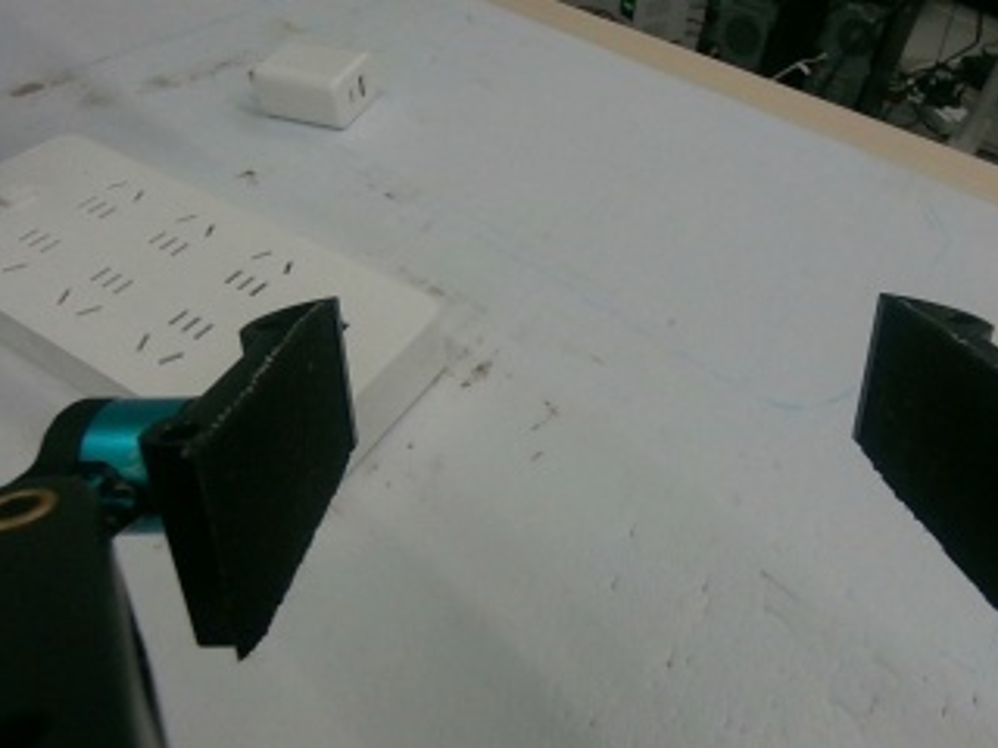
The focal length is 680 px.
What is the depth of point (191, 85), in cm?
40.0
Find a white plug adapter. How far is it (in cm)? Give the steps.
Location: (316, 82)
Endpoints: (307, 119), (322, 46)
Apparent size = sqrt((322 - 307)^2 + (119 - 46)^2) = 75 px
Physical size ≈ 4.3 cm
Distance from the camera = focal length * physical size / apparent size = 680 * 4.3 / 75 = 39.0 cm
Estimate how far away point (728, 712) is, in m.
0.186
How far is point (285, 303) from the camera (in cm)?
24.1
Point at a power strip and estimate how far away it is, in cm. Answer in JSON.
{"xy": [98, 263], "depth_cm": 25.1}
